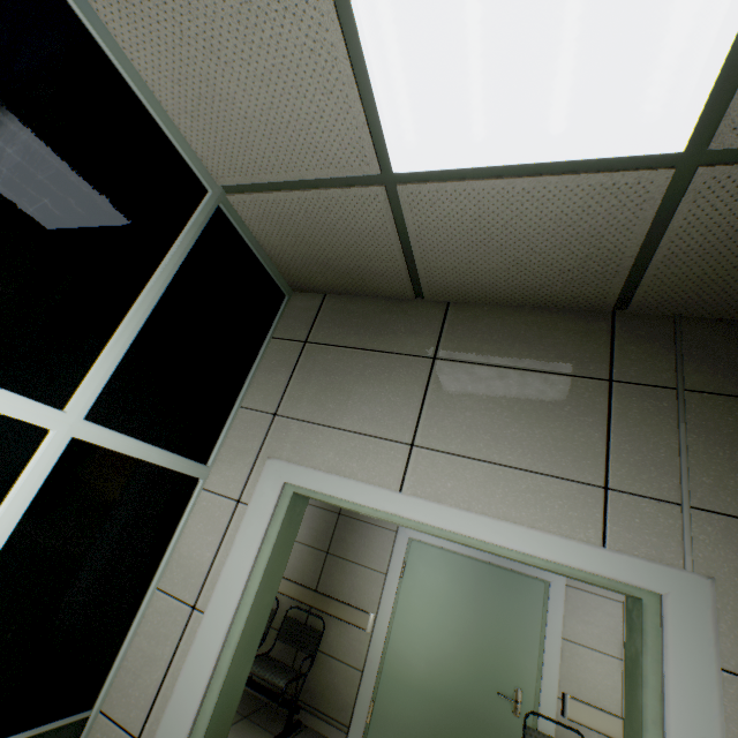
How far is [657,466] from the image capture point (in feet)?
4.82

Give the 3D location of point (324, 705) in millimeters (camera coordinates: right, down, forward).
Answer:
(-483, 3658, 4016)

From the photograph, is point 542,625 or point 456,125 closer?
point 456,125

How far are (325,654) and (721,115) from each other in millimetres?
5323

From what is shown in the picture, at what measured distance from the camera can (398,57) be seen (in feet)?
3.71

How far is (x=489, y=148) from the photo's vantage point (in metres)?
1.29

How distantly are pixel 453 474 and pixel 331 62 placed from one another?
1630 millimetres

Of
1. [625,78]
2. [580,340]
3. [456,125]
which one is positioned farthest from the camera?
[580,340]

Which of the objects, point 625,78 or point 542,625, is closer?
point 625,78

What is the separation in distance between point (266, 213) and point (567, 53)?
1.41 m

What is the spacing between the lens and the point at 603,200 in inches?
52.7

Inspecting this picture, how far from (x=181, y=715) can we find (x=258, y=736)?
289 centimetres

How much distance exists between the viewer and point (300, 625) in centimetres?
438

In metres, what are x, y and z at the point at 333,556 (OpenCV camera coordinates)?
(-0.45, 2.39, 4.71)

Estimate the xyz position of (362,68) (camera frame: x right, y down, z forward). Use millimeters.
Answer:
(-21, -976, 1199)

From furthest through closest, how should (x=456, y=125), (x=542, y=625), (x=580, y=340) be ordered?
1. (x=542, y=625)
2. (x=580, y=340)
3. (x=456, y=125)

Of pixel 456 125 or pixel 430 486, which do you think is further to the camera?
pixel 430 486

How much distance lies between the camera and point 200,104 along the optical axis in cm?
147

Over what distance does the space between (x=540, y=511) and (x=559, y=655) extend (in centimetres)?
332

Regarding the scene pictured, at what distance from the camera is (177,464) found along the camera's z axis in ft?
6.01

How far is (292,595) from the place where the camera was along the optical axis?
4586mm

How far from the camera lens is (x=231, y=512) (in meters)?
1.90

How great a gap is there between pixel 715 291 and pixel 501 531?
1344 millimetres
